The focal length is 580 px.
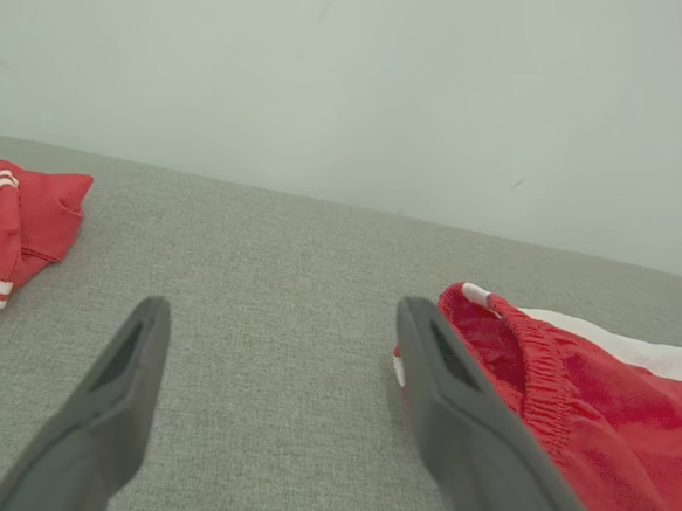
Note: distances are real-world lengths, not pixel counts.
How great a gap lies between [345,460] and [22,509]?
0.20 m

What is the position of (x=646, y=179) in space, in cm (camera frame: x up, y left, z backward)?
(8.5, -33.9, -67.4)

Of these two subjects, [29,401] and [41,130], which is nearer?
[29,401]

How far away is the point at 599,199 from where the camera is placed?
68.0 cm

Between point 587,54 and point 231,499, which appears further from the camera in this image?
point 587,54

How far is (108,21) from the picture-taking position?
1.677 feet

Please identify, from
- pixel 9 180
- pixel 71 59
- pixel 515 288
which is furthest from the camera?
pixel 71 59

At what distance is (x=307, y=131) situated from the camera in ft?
1.94

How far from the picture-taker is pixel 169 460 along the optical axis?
0.720 ft

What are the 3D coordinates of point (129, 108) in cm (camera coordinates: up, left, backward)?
(14.9, 21.3, -55.4)

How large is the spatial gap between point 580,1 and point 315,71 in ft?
0.85

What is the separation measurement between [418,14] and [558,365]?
1.322 ft

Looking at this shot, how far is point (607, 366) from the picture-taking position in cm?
27.0

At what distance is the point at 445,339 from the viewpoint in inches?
3.68

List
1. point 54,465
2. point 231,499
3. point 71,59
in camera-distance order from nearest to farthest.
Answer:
point 54,465, point 231,499, point 71,59

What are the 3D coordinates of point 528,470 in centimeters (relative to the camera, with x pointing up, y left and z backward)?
(-2.5, -2.2, -7.0)

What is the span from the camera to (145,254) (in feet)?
1.05

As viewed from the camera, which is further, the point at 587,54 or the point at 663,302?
the point at 587,54

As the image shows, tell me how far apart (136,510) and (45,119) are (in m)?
0.48

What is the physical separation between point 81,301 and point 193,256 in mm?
76

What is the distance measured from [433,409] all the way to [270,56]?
519 millimetres

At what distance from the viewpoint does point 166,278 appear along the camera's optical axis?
1.010ft

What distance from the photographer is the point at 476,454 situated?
74mm
